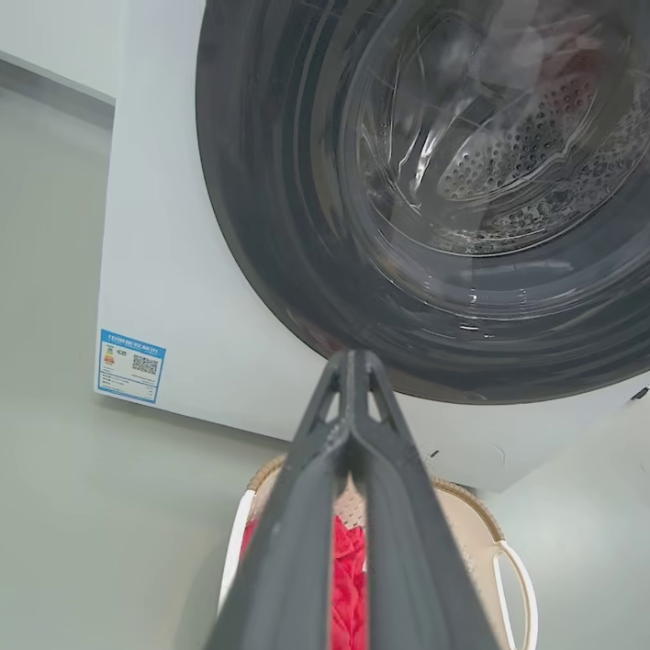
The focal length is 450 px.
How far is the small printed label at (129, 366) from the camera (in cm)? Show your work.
Actual size ≈ 7.1 cm
Endpoints: (99, 359), (161, 375)
Size in pixels = √((161 − 99)² + (375 − 359)²) = 64 px
Depth = focal length × actual size ÷ size in pixels = 450 × 7.1 ÷ 64 = 49.9 cm
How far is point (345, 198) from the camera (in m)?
0.371
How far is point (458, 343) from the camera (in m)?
0.443
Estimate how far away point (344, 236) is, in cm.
38.6
